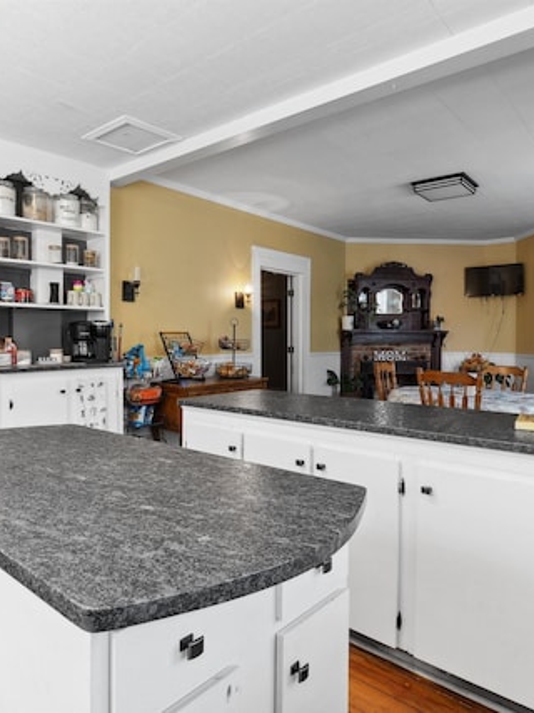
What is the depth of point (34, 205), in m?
3.963
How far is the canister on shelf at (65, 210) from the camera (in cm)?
412.1
